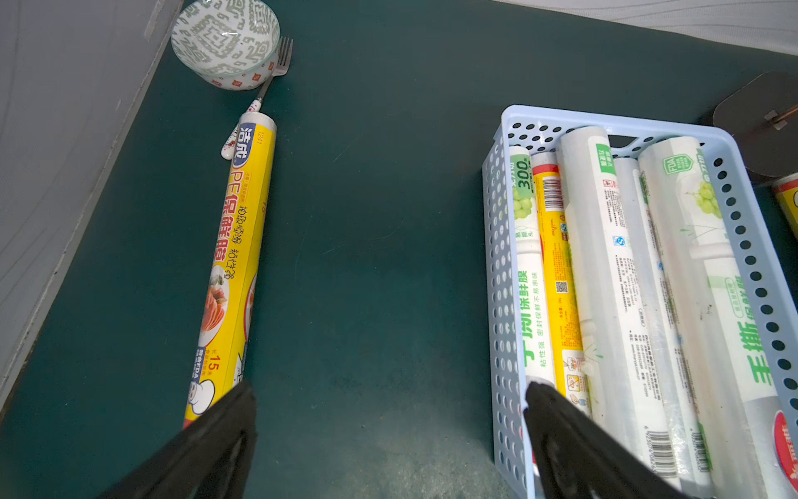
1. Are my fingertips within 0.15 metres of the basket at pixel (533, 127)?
No
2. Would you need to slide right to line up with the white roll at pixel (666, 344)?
Yes
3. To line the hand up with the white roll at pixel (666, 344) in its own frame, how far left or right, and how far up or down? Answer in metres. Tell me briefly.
Go 0.254 metres right and 0.111 metres down.
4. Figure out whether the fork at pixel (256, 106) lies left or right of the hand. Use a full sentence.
Relative to my fingers, the fork at pixel (256, 106) is on my left.
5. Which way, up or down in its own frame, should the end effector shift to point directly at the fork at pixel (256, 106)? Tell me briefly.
The gripper should go up.
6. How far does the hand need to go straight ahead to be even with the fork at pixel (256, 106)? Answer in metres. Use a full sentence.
The along-axis distance from the fingertips to the fork at pixel (256, 106) works out to 0.318 metres.
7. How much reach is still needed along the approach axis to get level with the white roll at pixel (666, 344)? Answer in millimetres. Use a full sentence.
For the fingertips to be even with the white roll at pixel (666, 344), the arm must advance 130 millimetres.
